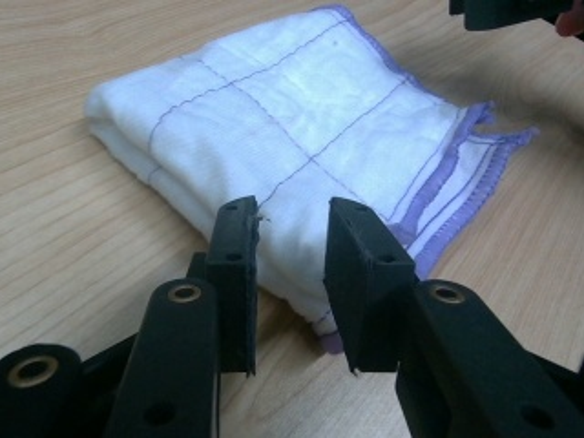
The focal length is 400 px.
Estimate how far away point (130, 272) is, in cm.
13.0
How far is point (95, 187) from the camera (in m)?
0.15
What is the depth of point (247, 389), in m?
0.12
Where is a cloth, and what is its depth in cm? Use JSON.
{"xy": [285, 117], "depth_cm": 16.1}
